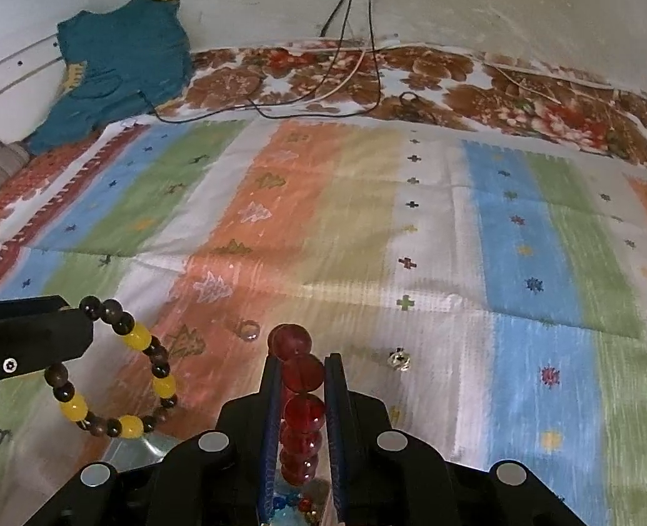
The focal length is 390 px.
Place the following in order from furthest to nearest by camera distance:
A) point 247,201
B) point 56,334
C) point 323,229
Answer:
point 247,201 → point 323,229 → point 56,334

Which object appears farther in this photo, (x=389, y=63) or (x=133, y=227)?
(x=389, y=63)

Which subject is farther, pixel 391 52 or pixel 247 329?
pixel 391 52

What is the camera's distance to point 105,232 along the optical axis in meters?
0.46

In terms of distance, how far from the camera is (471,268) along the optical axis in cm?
38.6

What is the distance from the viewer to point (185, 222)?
46.1 cm

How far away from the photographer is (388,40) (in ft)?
2.79

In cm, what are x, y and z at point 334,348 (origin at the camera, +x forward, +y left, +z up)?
(32.6, -0.9, -7.4)

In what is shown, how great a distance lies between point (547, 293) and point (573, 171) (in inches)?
13.16

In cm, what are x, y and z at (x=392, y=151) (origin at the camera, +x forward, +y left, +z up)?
(56.9, -10.6, 17.1)

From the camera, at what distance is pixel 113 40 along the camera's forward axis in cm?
83.0

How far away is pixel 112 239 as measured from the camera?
443 mm

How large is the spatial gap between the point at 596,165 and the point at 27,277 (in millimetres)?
936

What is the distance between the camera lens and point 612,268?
380 millimetres

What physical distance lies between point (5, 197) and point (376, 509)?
2.710ft

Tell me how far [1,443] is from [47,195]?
1.569ft

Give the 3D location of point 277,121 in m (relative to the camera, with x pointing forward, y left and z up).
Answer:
(0.664, 0.082, 0.259)

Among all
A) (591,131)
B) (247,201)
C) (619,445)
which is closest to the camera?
(619,445)

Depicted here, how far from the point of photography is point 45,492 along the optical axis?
20.2 cm

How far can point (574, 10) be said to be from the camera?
636 millimetres

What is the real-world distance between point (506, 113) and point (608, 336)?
1.772ft

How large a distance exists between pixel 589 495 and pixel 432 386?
0.554 ft
